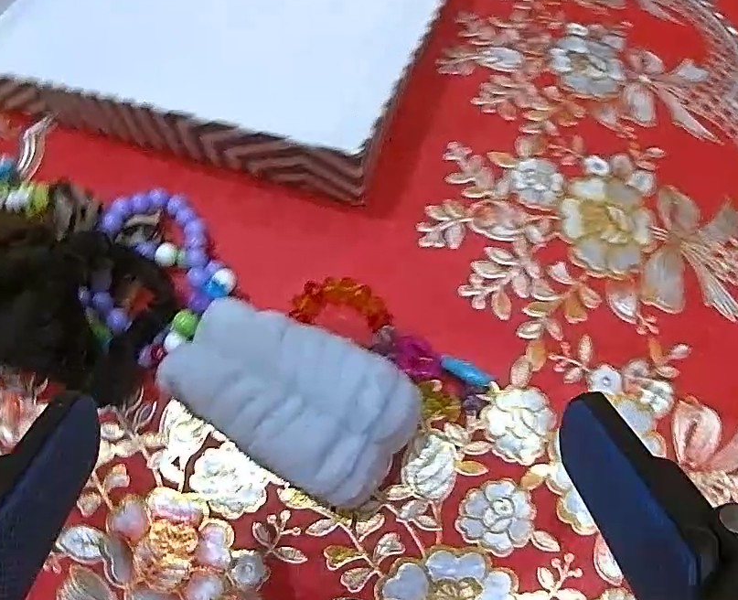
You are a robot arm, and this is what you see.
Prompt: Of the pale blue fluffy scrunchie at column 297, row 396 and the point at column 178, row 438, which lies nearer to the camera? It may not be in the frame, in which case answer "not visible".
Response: The pale blue fluffy scrunchie at column 297, row 396

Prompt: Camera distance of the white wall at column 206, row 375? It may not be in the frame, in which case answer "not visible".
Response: not visible

